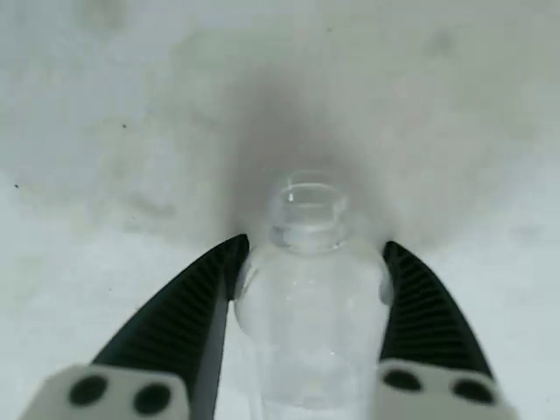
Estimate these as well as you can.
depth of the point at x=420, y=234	14.7 cm
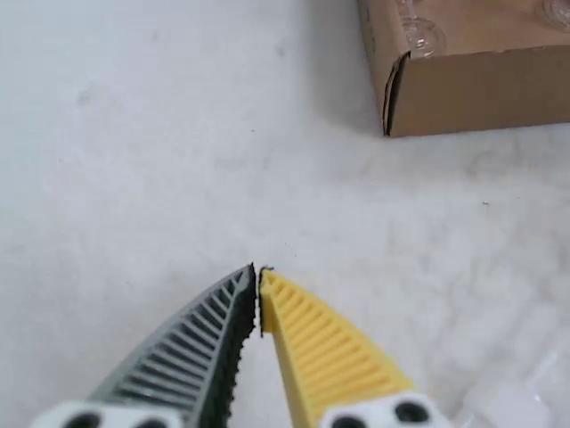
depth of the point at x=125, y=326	18.8 cm
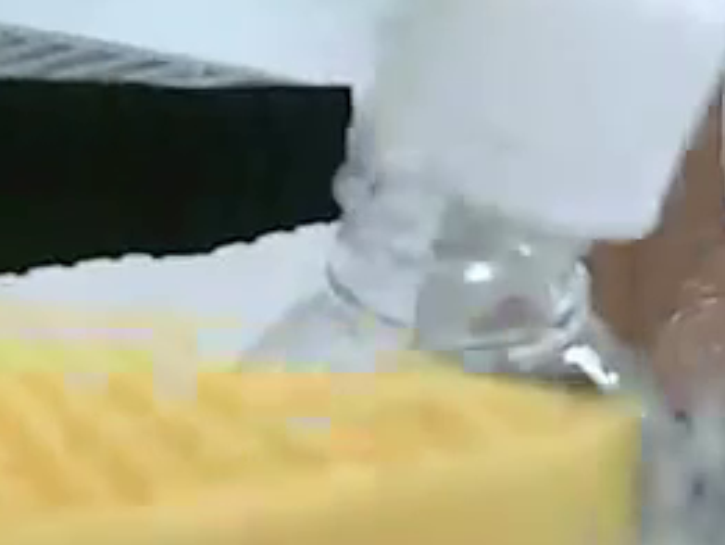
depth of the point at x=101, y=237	10.3 cm
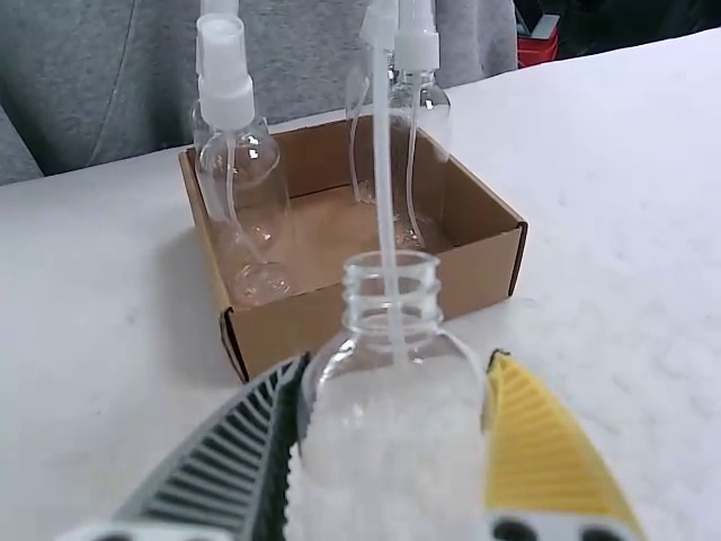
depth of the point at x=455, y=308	28.0 cm
